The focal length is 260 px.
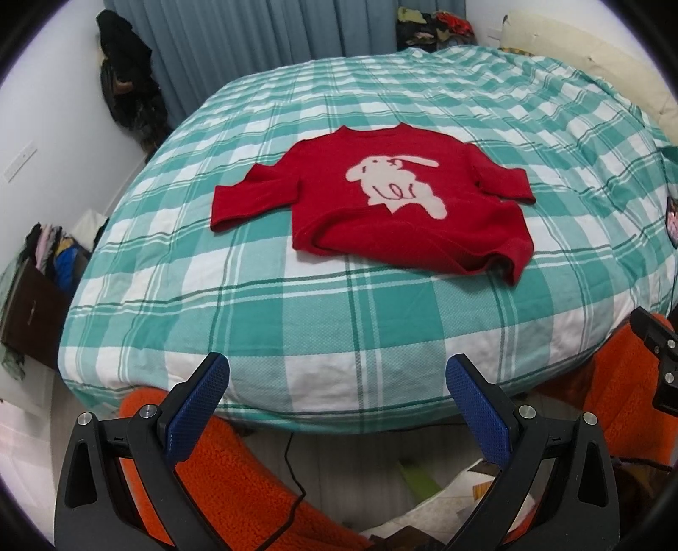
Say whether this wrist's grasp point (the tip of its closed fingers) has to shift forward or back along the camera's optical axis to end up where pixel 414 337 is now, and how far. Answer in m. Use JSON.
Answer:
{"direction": "forward", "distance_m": 0.141}

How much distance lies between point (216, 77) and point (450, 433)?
2992 mm

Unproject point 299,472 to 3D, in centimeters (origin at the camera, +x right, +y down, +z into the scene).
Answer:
(-10.4, 54.7, 59.4)

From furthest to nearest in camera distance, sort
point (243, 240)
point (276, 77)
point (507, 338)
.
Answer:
1. point (276, 77)
2. point (243, 240)
3. point (507, 338)

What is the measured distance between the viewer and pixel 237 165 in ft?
1.74

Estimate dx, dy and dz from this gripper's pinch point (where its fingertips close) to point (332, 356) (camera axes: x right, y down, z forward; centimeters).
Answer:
(-0.4, 4.7, 14.4)

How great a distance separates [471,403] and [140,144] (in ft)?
9.91

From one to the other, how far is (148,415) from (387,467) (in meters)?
0.72

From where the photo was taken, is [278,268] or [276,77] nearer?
[278,268]

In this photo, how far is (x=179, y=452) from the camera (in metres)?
0.06

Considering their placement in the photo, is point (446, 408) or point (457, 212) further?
point (457, 212)

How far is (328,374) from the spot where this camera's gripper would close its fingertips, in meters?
0.16

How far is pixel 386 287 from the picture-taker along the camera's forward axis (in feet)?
0.99

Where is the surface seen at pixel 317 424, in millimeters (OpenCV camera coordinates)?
(-23, 180, 293)

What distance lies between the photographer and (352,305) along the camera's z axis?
297mm

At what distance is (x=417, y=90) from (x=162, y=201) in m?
0.91

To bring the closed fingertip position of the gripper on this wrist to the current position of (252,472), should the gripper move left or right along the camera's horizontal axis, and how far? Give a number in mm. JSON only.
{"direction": "left", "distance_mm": 82}

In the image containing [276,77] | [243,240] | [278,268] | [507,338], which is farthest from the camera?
[276,77]

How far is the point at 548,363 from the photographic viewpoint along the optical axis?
26.6 cm

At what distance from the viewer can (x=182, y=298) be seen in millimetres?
342

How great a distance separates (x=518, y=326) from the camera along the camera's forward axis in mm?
264

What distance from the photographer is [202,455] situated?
0.20 meters

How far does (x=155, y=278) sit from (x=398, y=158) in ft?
1.67

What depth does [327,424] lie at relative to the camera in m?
0.29

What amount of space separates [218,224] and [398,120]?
0.51 meters

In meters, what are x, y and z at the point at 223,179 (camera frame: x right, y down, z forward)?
(-0.247, -0.220, 0.507)
